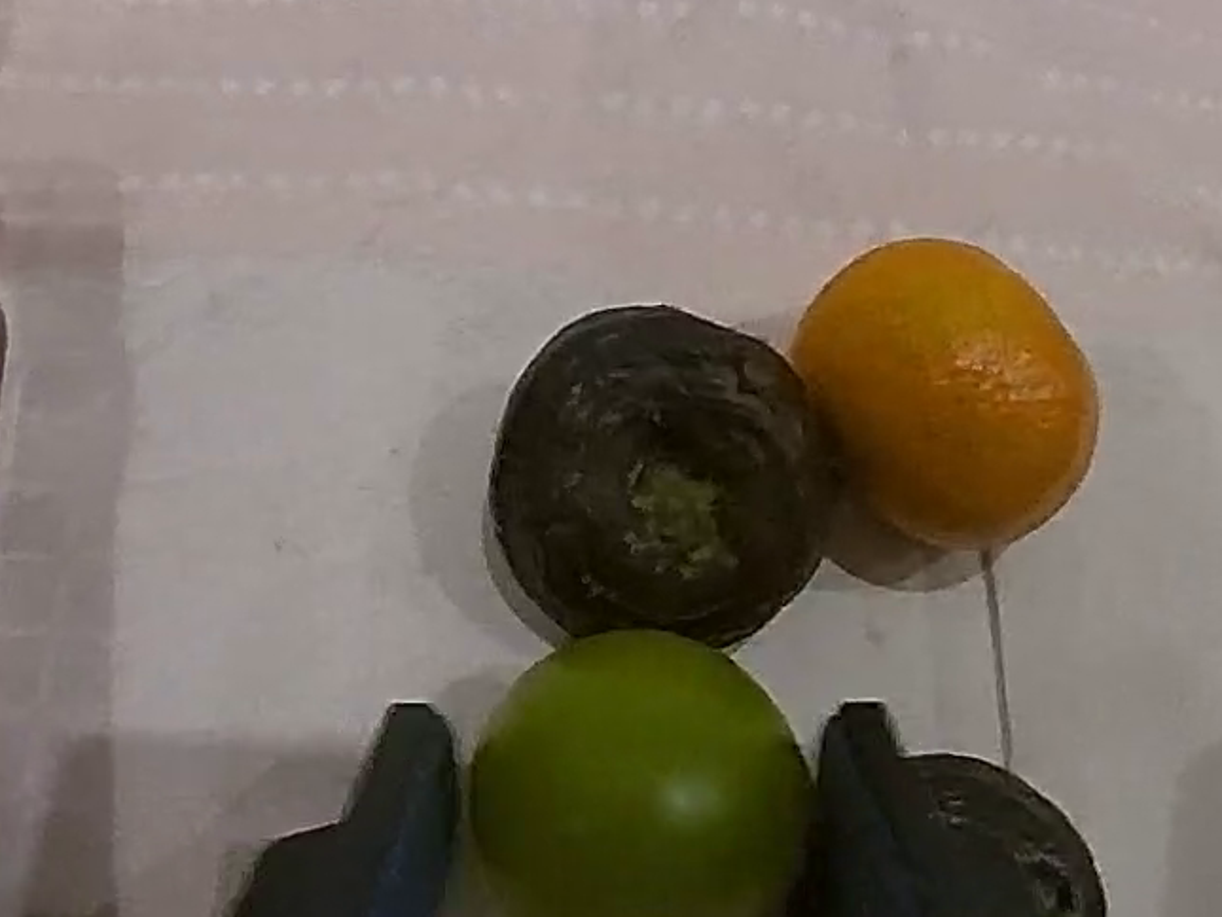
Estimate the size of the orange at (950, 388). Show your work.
Physical span ≈ 3.9 cm
Edge pixels: (876, 248), (1027, 534)
Span in the image = √((1027 - 876)² + (534 - 248)²) = 323 px
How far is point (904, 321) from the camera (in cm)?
13.0
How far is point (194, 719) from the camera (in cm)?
13.3
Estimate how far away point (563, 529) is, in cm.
12.8
